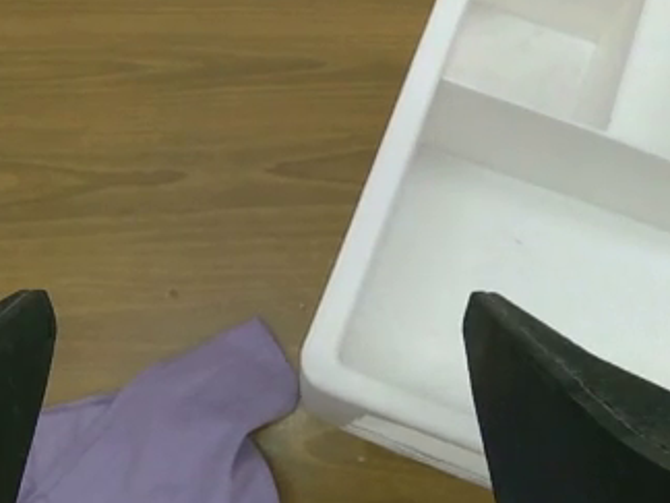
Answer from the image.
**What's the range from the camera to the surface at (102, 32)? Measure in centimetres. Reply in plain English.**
52.5 centimeters, roughly.

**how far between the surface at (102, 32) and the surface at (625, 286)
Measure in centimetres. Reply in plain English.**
Somewhere around 38.6 centimeters.

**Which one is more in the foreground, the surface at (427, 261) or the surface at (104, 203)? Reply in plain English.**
That's the surface at (427, 261).

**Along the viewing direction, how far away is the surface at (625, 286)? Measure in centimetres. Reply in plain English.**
I'd estimate 28.1 centimeters.

